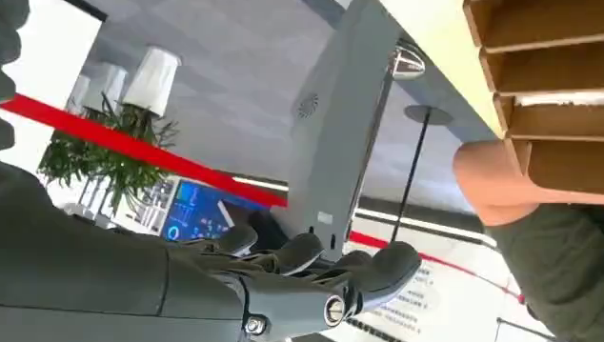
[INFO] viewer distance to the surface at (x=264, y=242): 47.1 inches
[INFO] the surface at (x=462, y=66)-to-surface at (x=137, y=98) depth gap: 93.4 inches
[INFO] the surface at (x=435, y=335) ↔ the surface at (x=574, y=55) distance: 212.3 inches
